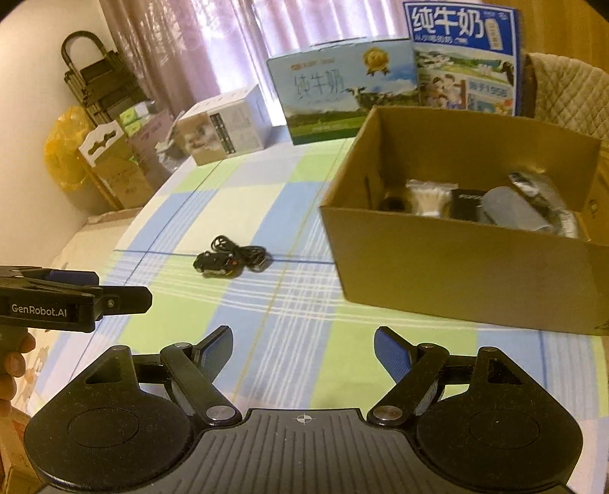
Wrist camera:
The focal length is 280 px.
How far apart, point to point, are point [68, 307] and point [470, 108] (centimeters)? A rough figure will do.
63 cm.
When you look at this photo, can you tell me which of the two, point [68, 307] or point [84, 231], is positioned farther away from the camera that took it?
Point [84, 231].
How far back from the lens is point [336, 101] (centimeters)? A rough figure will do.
49 cm.
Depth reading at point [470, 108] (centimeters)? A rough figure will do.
43 cm.
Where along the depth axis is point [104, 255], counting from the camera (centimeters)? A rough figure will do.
107 cm.
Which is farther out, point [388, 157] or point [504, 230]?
Point [388, 157].
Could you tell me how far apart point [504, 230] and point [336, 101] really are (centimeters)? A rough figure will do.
45 cm.
